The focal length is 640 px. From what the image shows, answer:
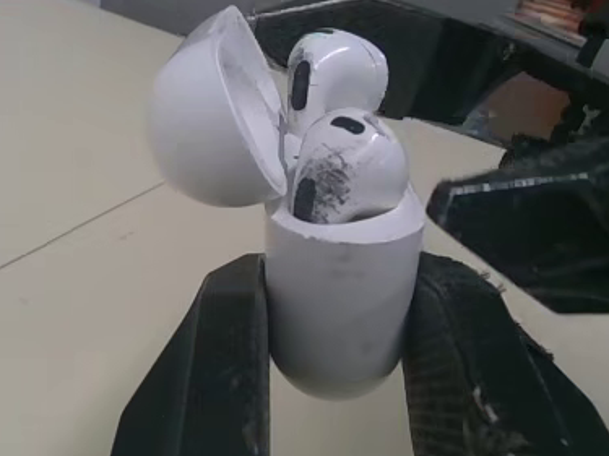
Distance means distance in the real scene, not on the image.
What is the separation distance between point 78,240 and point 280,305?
10.69 inches

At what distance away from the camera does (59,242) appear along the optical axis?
32.1 cm

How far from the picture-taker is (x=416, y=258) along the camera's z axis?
80 mm

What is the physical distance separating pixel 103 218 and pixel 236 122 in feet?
0.993

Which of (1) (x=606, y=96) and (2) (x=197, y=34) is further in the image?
(1) (x=606, y=96)

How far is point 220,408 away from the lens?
0.208ft

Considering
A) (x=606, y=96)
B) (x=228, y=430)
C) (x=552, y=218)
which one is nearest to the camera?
(x=228, y=430)

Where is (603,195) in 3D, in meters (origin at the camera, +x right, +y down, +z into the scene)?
(0.038, -0.004, 0.082)

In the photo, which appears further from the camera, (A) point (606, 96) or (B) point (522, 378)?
(A) point (606, 96)

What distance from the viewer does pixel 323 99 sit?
0.267ft

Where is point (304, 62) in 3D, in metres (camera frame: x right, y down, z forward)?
(0.000, -0.021, 0.083)

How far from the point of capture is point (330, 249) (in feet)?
0.241

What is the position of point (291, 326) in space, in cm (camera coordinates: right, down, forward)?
(-0.2, 1.3, 8.1)

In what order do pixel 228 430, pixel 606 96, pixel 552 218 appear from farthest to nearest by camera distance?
1. pixel 606 96
2. pixel 552 218
3. pixel 228 430

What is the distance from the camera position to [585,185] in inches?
3.20

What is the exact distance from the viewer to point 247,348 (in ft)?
0.225

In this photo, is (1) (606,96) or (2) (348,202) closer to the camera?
(2) (348,202)

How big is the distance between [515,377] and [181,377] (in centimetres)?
3.5

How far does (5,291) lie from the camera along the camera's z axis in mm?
275

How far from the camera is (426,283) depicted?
0.264 ft

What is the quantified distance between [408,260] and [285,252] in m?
0.015

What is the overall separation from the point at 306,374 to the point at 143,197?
32.3 cm

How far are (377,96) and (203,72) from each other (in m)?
0.025
